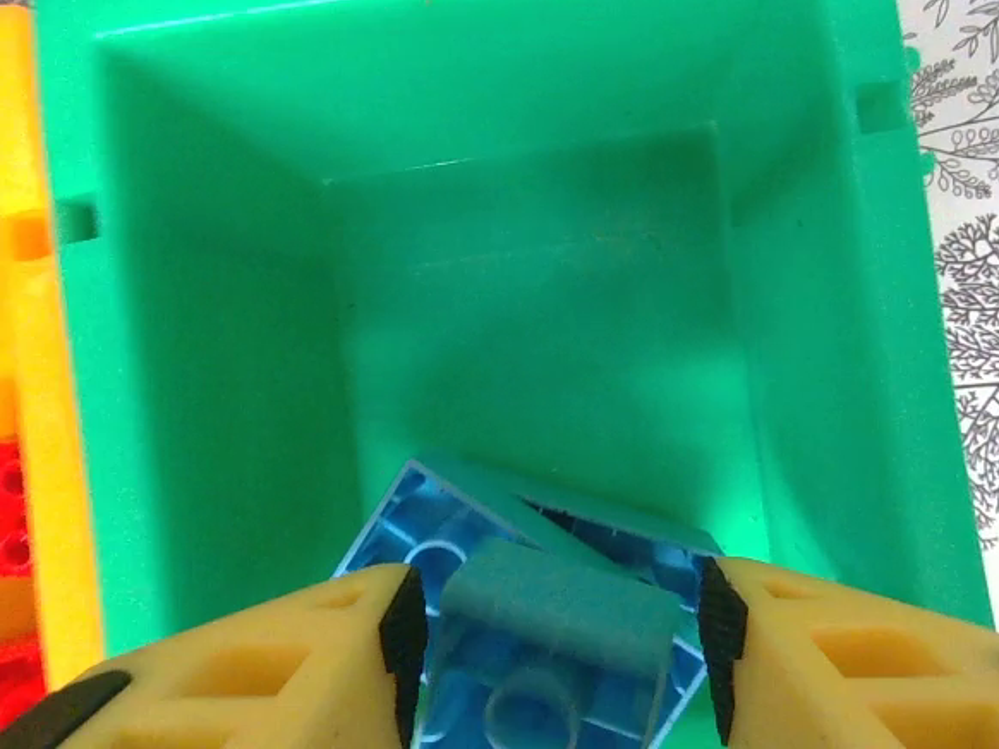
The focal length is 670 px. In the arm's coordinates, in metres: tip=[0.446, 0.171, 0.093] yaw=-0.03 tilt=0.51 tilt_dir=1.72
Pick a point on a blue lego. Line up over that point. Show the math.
Blue lego: pixel (539, 663)
Going straight down, the gripper lands at: (566, 577)
Error right in the picture ≈ -0.004 m
Error up in the picture ≈ -0.010 m
Picture right, in the arm's axes = (cos(yaw), sin(yaw)) = (cos(-0.03), sin(-0.03)) = (1.000, -0.030)
Picture up, in the arm's axes = (-sin(yaw), cos(yaw)) = (0.030, 1.000)
Move = error right × picture right + error up × picture up = -0.004 × (1.000, -0.030) + (-0.010) × (0.030, 1.000) = (-0.004, -0.010) m
Goal = tip + move = (0.446, 0.171) + (-0.004, -0.010) = (0.442, 0.161) m
Length of the move = √((-0.004)² + (-0.010)²) = 0.011 m
Lined up already (within 0.02 m)? 0.011 < 0.02, so yes
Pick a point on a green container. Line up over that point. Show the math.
Green container: pixel (551, 203)
Going straight down, the gripper lands at: (566, 577)
Error right in the picture ≈ -0.008 m
Error up in the picture ≈ 0.073 m
Picture right, in the arm's axes = (cos(yaw), sin(yaw)) = (cos(-0.03), sin(-0.03)) = (1.000, -0.030)
Picture up, in the arm's axes = (-sin(yaw), cos(yaw)) = (0.030, 1.000)
Move = error right × picture right + error up × picture up = -0.008 × (1.000, -0.030) + 0.073 × (0.030, 1.000) = (-0.006, 0.073) m
Goal = tip + move = (0.446, 0.171) + (-0.006, 0.073) = (0.440, 0.244) m
Length of the move = √((-0.006)² + 0.073²) = 0.073 m
Lined up already (within 0.02 m)? 0.073 ≥ 0.02, so no
